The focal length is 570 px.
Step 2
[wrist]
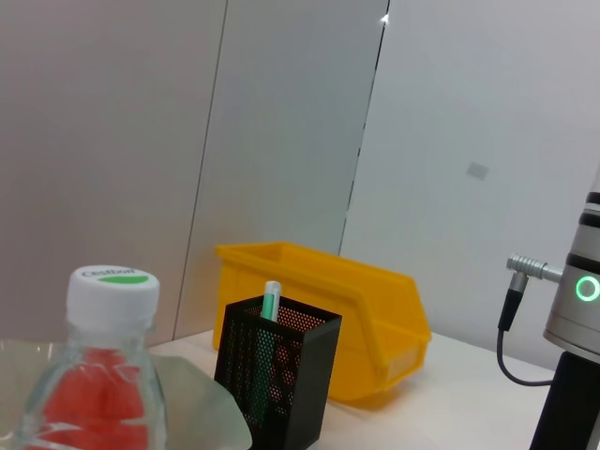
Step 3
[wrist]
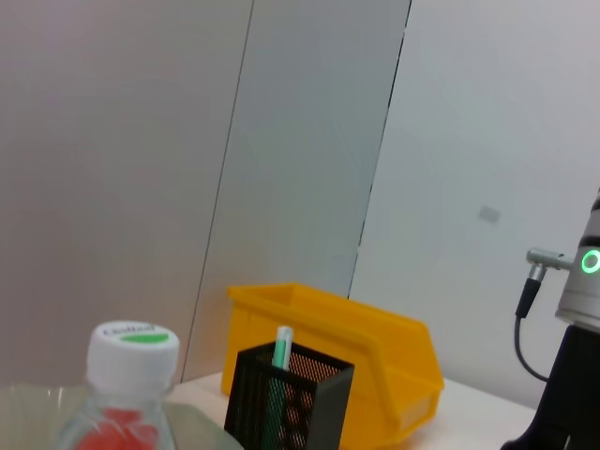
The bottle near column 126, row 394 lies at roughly 0.202 meters from the camera.
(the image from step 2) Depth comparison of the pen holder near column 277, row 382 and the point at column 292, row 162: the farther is the point at column 292, row 162.
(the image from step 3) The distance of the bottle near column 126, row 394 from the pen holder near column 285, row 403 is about 0.240 meters.
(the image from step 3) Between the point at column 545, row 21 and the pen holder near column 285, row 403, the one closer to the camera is the pen holder near column 285, row 403.
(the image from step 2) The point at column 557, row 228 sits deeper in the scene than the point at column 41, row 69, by 0.416 meters.
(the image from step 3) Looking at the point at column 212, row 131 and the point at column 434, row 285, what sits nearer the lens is the point at column 212, row 131.
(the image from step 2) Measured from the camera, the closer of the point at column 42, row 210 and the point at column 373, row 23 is the point at column 42, row 210.
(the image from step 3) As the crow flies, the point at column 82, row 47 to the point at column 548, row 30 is 0.723 meters.
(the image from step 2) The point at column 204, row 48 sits 0.601 meters from the camera.
